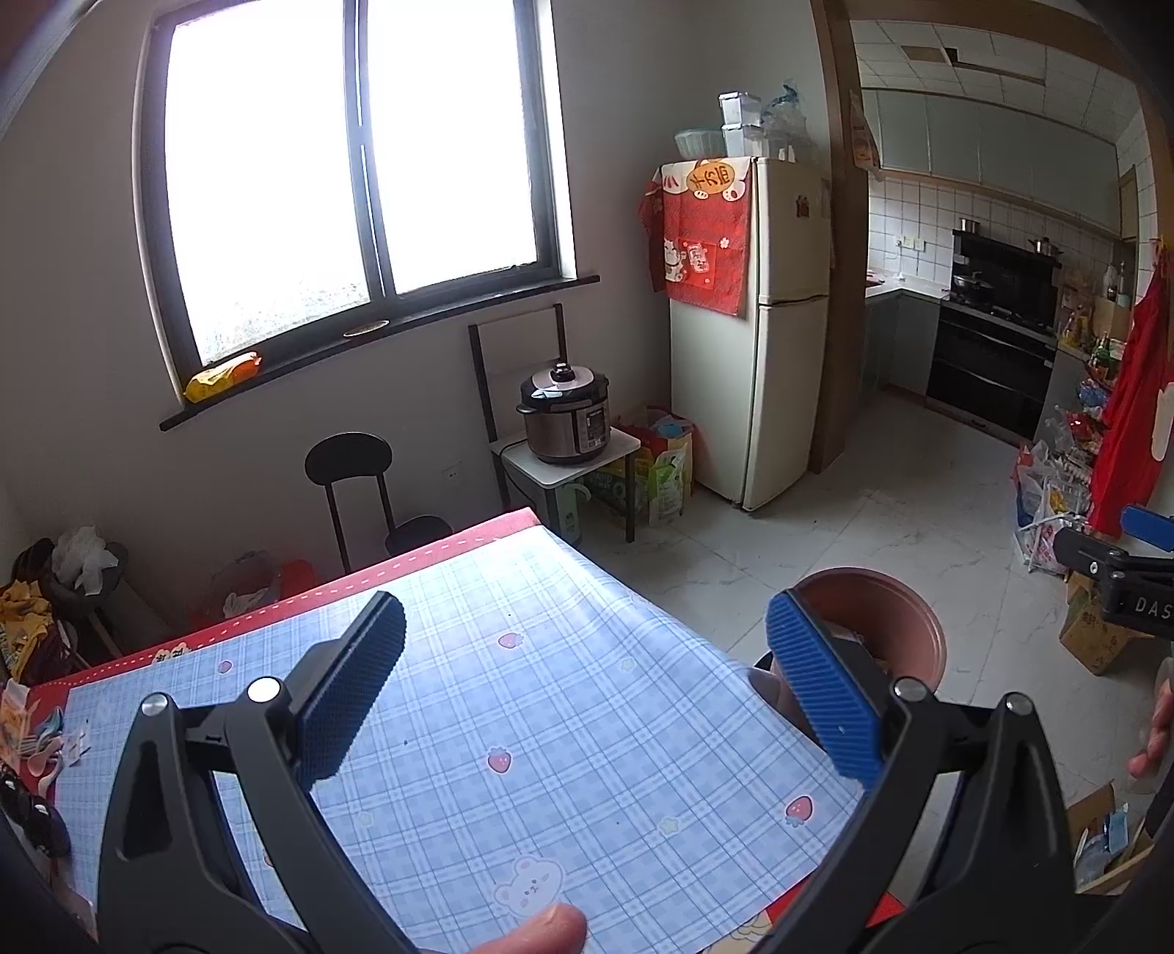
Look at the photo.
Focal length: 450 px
### How much is the width of the pressure cooker at pixel (564,398)?
0.26m

### Checking: how far is the pressure cooker at pixel (564,398) from the fridge at pixel (748,376)?
0.69m

### i need the depth for the fridge at pixel (748,376)
1.53m

